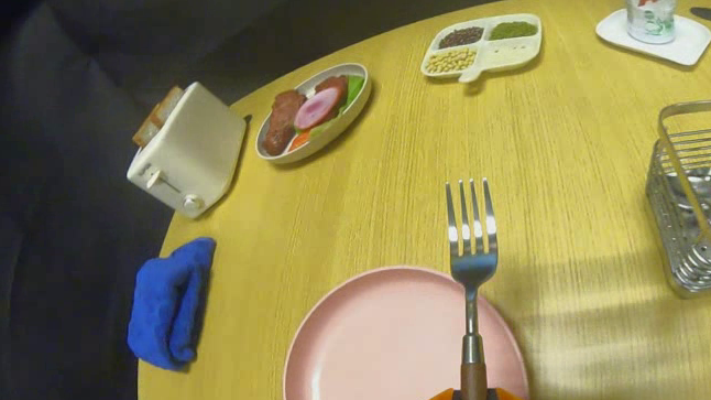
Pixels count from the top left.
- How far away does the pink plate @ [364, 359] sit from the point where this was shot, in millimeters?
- It's about 257 millimeters away.
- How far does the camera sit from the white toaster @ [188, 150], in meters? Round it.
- Around 0.51 meters.
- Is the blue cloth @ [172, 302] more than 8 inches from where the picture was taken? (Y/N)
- Y
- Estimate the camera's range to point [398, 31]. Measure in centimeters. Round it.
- 62 centimeters, roughly.
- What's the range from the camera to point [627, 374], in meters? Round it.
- 0.15 meters, roughly.
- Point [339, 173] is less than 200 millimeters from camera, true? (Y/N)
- N
